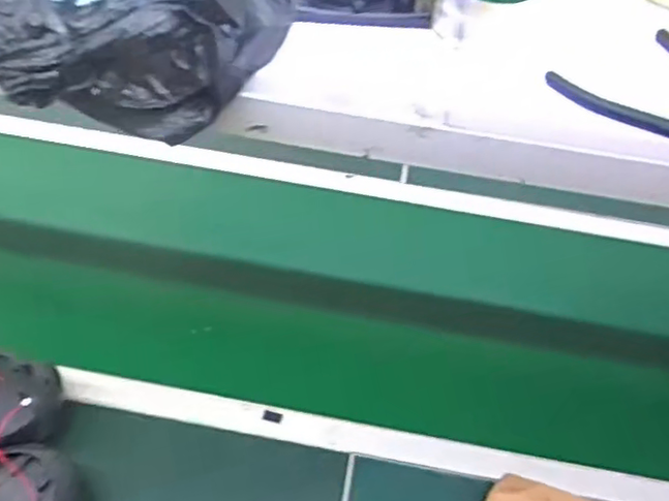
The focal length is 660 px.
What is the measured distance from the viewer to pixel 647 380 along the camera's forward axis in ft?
4.317

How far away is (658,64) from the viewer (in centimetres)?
50.9

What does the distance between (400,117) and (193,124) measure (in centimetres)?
14.8

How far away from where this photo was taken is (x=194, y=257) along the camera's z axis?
1165 millimetres

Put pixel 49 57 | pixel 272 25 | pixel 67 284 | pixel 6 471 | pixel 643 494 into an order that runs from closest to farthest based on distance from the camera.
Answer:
pixel 49 57
pixel 272 25
pixel 6 471
pixel 643 494
pixel 67 284

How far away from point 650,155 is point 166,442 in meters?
0.644

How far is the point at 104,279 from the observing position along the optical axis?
1198 mm

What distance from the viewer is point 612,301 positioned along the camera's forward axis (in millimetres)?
1087

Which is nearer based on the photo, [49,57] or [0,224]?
[49,57]

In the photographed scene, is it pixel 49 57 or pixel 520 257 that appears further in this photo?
pixel 520 257

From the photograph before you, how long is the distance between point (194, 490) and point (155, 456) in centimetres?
6.6

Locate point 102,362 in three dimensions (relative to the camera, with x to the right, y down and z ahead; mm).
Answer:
(-429, 208, 1205)

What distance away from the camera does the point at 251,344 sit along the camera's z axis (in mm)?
1162

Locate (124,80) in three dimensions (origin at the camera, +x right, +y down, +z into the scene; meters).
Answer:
(-0.133, -0.107, 0.423)

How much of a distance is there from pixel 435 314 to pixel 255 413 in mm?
374

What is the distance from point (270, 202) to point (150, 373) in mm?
390

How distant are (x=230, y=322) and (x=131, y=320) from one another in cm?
18.7

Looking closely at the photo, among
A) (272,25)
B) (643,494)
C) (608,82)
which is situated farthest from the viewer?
(643,494)

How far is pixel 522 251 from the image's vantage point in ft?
3.461

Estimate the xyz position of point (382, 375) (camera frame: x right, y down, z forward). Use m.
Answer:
(0.083, 0.219, 1.135)

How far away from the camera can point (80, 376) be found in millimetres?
812

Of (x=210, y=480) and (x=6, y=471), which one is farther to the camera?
(x=210, y=480)

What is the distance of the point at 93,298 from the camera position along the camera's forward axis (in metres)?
1.198
